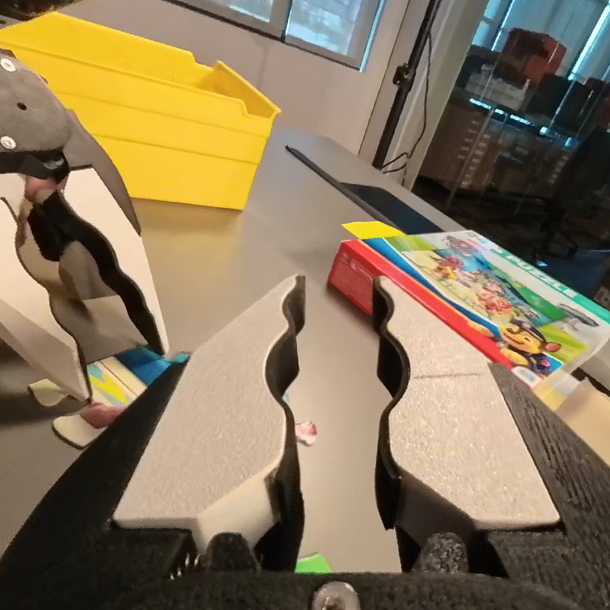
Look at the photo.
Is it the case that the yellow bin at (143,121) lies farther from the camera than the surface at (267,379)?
yes
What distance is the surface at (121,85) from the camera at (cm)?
Estimated at 32.9 centimetres.
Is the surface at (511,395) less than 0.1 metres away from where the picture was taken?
yes
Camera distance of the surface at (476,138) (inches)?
Roughly 137.8 inches.
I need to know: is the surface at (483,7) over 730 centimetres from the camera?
no
